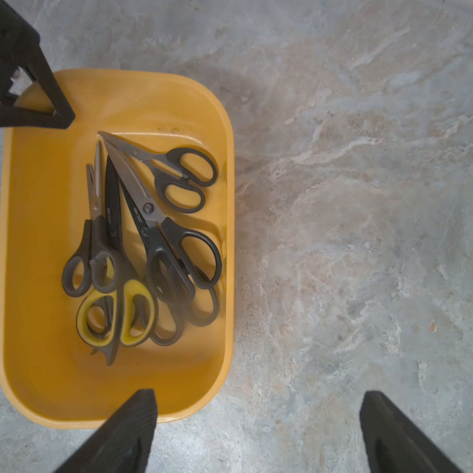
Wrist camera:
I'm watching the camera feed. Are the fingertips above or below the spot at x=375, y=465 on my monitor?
The fingertips appear above the spot at x=375, y=465 in the picture.
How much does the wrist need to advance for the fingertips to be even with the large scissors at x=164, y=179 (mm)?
Roughly 202 millimeters ahead of the tips.
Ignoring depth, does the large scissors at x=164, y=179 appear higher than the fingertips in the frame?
Yes.
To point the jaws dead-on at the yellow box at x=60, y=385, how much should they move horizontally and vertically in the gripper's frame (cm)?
The gripper should go 16.7 centimeters left and 10.5 centimeters down.
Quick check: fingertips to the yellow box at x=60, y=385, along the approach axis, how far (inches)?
About 3.5 inches along the axis.
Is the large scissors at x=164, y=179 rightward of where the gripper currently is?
no
